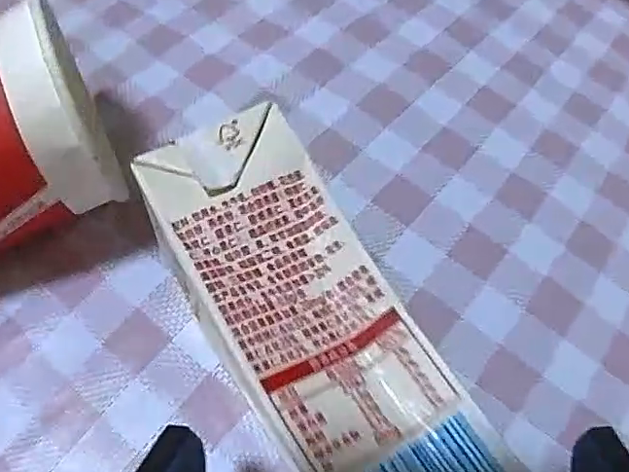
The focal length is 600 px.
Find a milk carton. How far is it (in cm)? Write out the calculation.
Location: (322, 317)
Edges: (253, 406), (399, 302)
Span in pixels = sqrt((399 - 253)^2 + (406 - 302)^2) = 179 px
Real span: about 3.5 cm
Distance = focal length * real span / span in pixels = 600 * 3.5 / 179 = 11.7 cm
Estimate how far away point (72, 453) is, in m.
0.14
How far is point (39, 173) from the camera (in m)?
0.12
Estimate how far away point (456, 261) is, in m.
0.18
